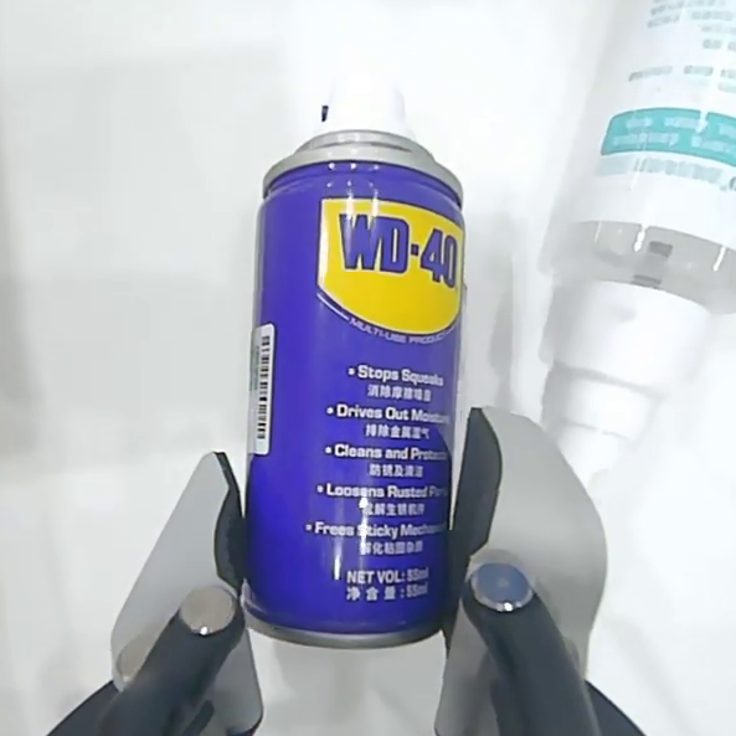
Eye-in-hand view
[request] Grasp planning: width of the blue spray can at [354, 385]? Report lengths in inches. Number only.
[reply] 1.5
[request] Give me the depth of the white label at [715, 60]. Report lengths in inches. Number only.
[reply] 4.0
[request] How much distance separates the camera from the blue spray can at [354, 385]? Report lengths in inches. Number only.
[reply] 4.2
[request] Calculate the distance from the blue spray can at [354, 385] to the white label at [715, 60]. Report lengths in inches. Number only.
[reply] 3.4
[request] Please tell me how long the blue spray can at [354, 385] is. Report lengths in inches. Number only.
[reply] 3.5
